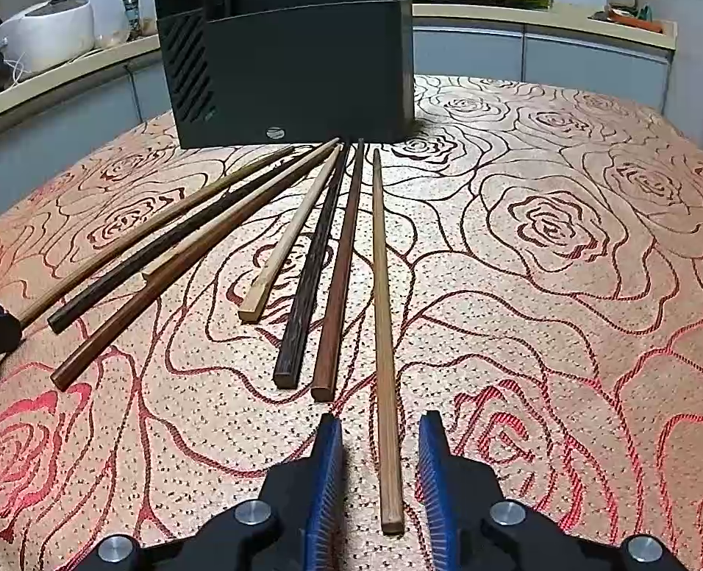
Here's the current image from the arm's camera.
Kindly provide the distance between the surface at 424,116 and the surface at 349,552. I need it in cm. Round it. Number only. 38
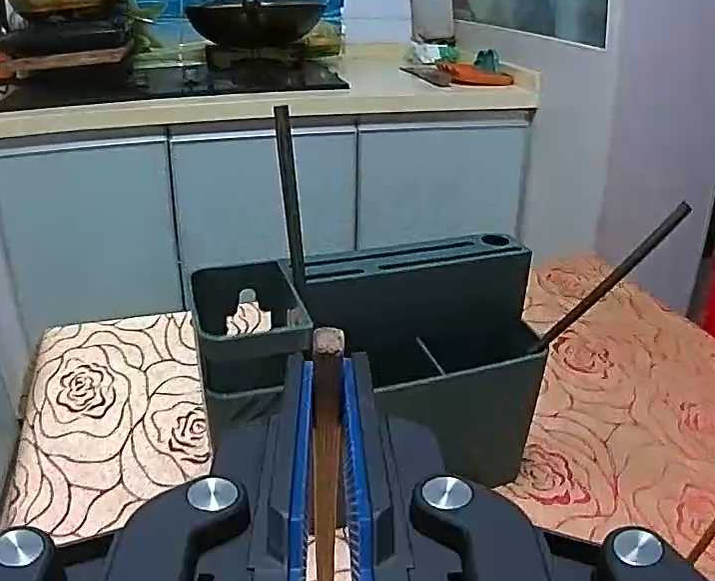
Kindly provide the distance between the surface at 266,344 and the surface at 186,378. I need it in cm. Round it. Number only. 25
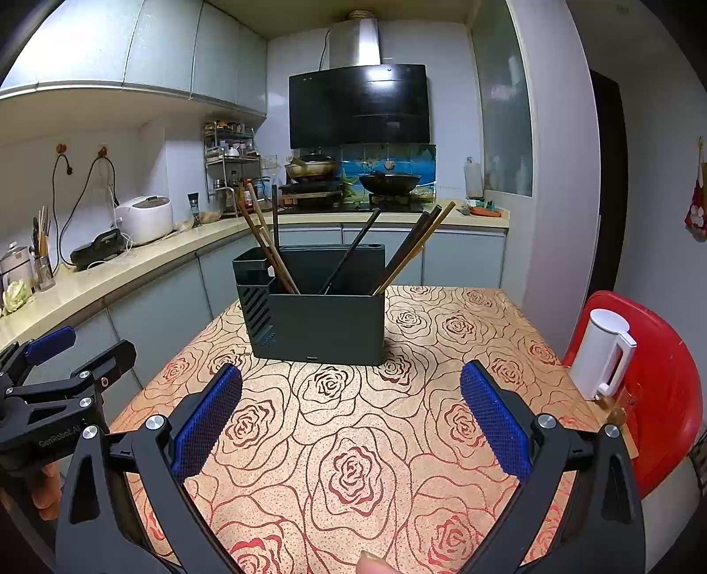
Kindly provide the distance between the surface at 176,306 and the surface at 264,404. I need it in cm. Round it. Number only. 69
